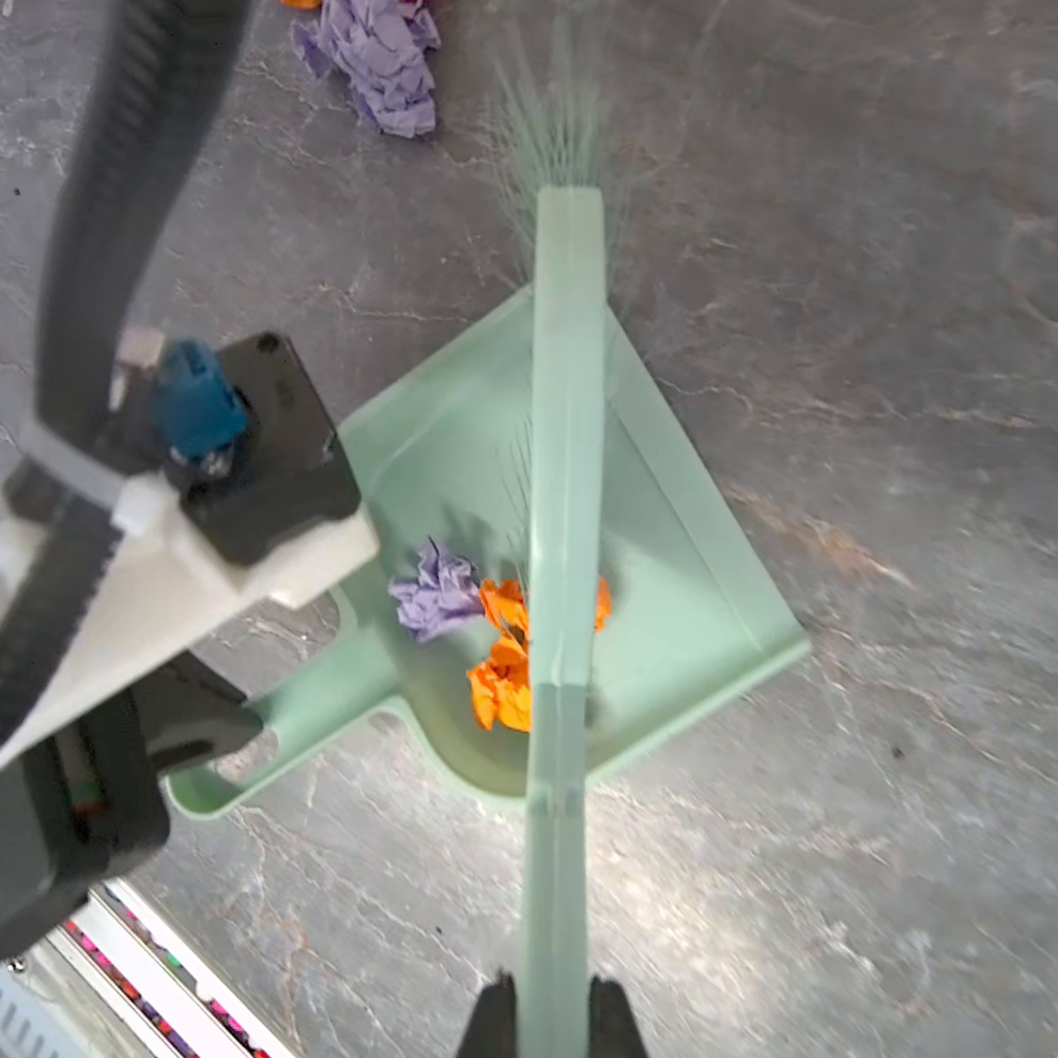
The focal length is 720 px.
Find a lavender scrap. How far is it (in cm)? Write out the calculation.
Pixel: (437, 597)
Edges: (419, 553), (452, 630)
Size in pixels = sqrt((452 - 419)^2 + (630 - 553)^2) = 84 px
Real size: about 3.0 cm
Distance = focal length * real size / size in pixels = 720 * 3.0 / 84 = 25.7 cm
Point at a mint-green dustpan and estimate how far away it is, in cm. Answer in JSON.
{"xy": [700, 637], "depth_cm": 25.2}
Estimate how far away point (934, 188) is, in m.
0.220
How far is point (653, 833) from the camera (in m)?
0.263
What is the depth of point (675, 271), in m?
0.244
